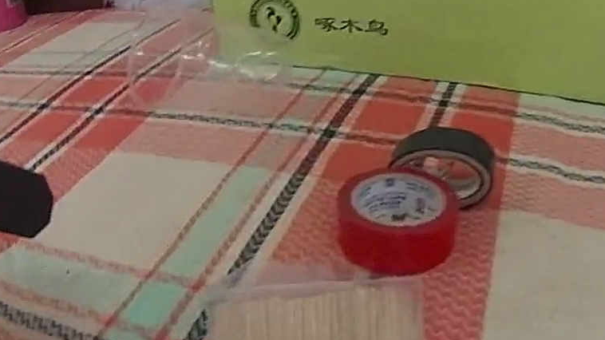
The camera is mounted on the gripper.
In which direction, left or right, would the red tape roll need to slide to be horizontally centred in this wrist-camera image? left
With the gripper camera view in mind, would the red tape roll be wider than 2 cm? yes
